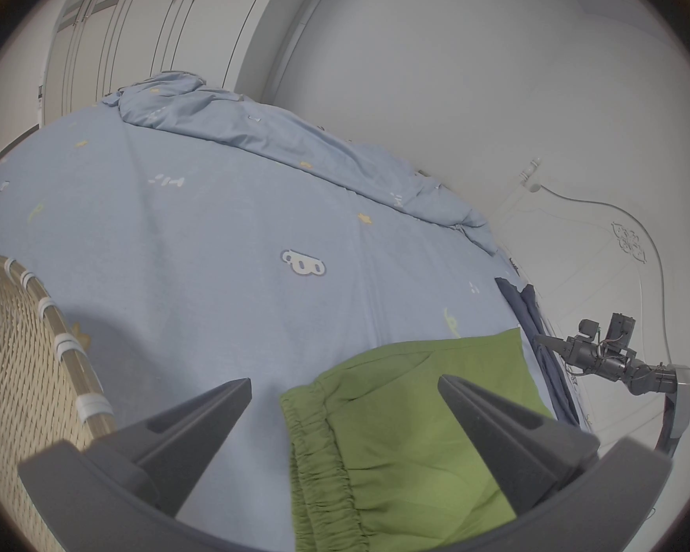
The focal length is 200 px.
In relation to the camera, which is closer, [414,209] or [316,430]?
[316,430]

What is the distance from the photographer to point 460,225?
708mm

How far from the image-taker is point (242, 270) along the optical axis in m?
0.179

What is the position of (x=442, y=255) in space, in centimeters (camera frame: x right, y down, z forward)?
(22.6, -4.8, 44.5)

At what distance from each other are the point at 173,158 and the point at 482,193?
162.8cm

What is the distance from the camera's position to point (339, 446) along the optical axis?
0.109 m

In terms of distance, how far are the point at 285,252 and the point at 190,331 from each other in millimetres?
127

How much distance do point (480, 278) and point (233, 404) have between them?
1.942 feet

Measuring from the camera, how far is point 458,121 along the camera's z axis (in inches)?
43.90

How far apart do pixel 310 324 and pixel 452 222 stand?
655mm

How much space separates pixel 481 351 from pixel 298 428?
0.287 meters

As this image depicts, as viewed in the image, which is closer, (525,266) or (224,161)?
(224,161)

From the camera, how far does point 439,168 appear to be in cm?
138.9

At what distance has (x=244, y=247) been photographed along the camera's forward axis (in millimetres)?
198

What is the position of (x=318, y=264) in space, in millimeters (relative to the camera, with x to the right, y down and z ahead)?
(-31, -14, 233)

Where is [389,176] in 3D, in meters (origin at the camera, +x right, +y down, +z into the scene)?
(0.118, -0.265, 0.502)

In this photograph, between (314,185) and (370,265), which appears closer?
(370,265)

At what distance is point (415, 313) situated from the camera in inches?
10.20

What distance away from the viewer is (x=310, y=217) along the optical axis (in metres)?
0.287

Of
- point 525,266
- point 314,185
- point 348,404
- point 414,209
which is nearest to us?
point 348,404

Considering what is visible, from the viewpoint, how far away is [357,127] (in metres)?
1.164

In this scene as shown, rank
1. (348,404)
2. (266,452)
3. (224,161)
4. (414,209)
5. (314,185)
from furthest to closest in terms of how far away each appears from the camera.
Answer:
(414,209) → (314,185) → (224,161) → (348,404) → (266,452)

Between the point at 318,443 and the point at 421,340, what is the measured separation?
6.66 inches
